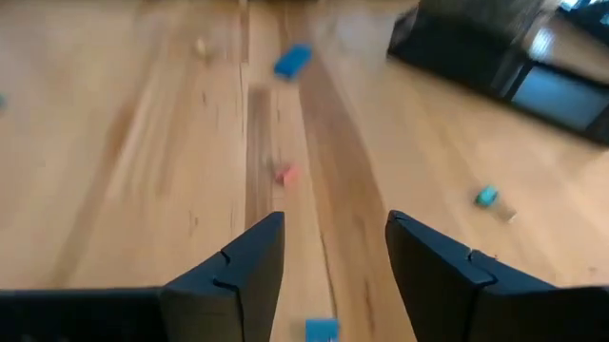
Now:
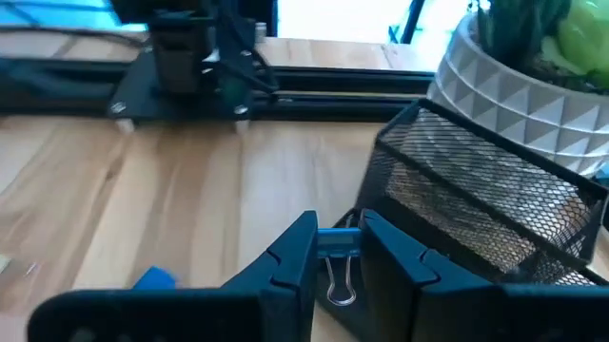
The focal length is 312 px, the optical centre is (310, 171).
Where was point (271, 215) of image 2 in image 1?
[358, 32]
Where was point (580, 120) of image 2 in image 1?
out of view
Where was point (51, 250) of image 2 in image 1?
[226, 44]
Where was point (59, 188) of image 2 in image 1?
[214, 21]
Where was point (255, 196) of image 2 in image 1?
[344, 25]
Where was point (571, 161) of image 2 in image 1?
out of view
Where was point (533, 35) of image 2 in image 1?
out of view
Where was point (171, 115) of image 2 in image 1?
out of view
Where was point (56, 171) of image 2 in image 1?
[207, 14]
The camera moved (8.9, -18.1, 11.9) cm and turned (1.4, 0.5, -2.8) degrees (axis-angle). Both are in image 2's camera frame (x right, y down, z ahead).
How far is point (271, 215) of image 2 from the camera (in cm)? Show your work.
Match in image 1: (358, 32)
Lens distortion: small
Without the rotation = (358, 32) rotated by (-1.4, -0.5, 2.8) degrees = (361, 44)
Disparity in y = 44 − 215 = -171 px
Pixels from centre = 44 − 171 = -127 px
Depth = (focal length × move down − pixels from centre × move ahead) / disparity = (312 × (-18.1) − (-127) × 11.9) / (-171) = (-5647.2 − (-1511.3)) / (-171) = -4135.9 / (-171) = 24.2 cm
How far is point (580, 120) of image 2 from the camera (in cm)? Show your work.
Match in image 1: out of view, so can't triangulate
Depth by eye ≈ 16.3 cm
